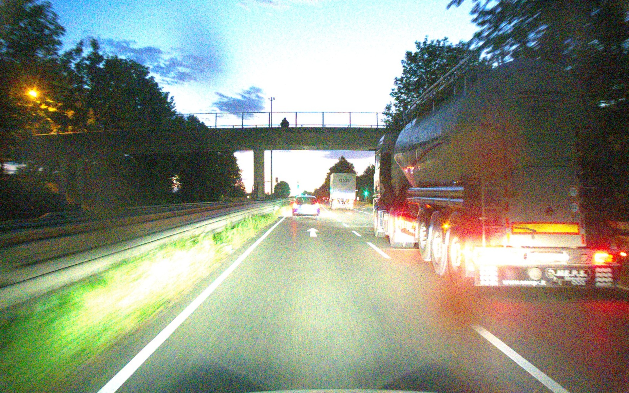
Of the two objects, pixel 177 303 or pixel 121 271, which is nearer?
pixel 121 271

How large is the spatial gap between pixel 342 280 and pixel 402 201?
915 centimetres

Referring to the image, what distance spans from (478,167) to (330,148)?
100ft

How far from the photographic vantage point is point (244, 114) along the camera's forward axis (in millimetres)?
35730

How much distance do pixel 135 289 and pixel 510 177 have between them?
222 inches

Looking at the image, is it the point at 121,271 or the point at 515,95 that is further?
the point at 515,95

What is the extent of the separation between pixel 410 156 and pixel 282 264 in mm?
4341

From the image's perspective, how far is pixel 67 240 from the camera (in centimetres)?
551

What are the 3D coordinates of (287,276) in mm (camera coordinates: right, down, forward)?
(-592, 1439, 9590)

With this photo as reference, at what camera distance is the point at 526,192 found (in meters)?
7.86

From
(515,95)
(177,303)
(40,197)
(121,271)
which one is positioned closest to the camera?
(121,271)

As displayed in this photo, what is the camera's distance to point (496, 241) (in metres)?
7.90

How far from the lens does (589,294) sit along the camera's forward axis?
26.2ft

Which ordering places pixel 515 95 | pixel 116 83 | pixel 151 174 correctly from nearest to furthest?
pixel 515 95 < pixel 116 83 < pixel 151 174

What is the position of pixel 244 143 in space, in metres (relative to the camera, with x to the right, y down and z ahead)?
(-5.24, -3.33, 36.87)

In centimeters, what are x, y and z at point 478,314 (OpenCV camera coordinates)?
(203, 148, 678)

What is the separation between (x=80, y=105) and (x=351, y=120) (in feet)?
78.9

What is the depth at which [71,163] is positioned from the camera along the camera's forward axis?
44288 millimetres

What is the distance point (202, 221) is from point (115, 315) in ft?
24.5

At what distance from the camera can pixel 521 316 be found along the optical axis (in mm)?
6795

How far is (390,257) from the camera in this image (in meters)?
12.6

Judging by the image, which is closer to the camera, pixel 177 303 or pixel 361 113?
pixel 177 303

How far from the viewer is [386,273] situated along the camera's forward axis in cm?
1018
